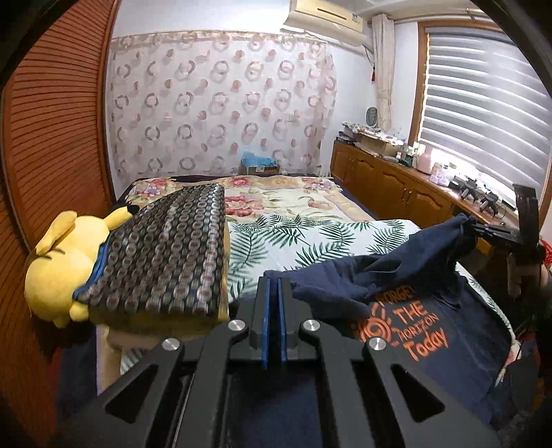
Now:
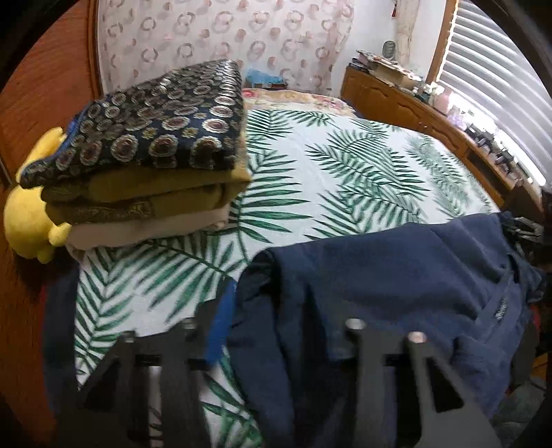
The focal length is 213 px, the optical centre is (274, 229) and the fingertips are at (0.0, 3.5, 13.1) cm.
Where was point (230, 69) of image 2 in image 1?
[216, 208]
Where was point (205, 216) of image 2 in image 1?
[203, 336]
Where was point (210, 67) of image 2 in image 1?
[200, 206]
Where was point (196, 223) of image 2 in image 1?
[197, 338]
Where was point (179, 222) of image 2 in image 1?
[186, 338]
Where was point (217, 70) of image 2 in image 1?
[205, 213]
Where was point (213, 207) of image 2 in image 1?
[207, 333]
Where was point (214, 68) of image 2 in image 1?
[203, 209]
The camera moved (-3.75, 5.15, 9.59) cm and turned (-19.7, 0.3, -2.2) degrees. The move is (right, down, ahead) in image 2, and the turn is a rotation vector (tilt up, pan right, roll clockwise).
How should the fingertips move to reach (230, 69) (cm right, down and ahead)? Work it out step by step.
In image 1: (216, 208)
Lens distortion: too large to triangulate
Depth by eye ≈ 21.7 cm
Right of the camera ≈ -5.7 cm
Down from the camera ≈ -21.0 cm
Offset = (right, down, depth) - fingertips = (-5.7, -21.0, 21.7) - (0.0, 3.5, 13.1) = (-5.7, -24.5, 8.6) cm
Is that point where the fingertips would close? no
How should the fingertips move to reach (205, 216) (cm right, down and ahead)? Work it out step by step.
In image 1: (203, 336)
Lens distortion: too large to triangulate
Depth by eye ≈ 14.1 cm
Right of the camera = (x - centre x) × depth / focal length = (205 - 274) × 14.1 / 213 = -4.6 cm
Down from the camera = (y - centre y) × depth / focal length = (216 - 229) × 14.1 / 213 = -0.9 cm
Offset = (right, down, depth) - fingertips = (-4.6, -0.9, 14.1) - (0.0, 3.5, 13.1) = (-4.6, -4.4, 1.0) cm
Is that point where the fingertips would close? no
